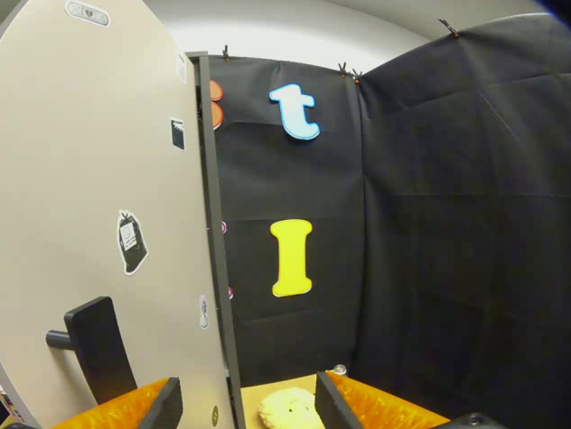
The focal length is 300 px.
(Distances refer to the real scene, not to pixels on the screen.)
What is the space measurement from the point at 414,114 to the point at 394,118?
4.55 inches

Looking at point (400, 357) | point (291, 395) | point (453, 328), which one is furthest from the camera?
point (400, 357)

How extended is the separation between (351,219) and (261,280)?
47.0cm

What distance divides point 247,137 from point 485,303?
103.1 centimetres

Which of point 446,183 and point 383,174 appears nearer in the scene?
point 446,183

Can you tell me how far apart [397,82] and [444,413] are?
1450 mm

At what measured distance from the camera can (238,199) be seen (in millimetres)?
1045

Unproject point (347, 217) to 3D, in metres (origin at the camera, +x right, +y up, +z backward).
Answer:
(0.258, -0.010, -1.215)

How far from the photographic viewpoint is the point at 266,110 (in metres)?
1.10

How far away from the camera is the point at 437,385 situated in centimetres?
81.3

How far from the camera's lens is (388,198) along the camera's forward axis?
3.788ft

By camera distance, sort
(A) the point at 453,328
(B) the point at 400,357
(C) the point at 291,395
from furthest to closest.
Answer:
(B) the point at 400,357, (A) the point at 453,328, (C) the point at 291,395

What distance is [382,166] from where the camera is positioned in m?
1.18

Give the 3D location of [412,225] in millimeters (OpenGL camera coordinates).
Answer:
(475, -34, -1038)

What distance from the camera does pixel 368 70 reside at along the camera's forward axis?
1.34m

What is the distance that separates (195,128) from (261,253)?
28.50 inches

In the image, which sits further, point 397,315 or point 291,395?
point 397,315

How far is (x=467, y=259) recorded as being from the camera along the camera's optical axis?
2.642 ft

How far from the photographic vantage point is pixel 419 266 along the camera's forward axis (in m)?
0.99

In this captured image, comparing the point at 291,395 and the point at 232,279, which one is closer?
the point at 291,395

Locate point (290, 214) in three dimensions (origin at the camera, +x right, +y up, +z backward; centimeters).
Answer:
(2.0, -0.1, -111.9)

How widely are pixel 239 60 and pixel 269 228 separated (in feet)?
2.68

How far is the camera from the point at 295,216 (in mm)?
1127
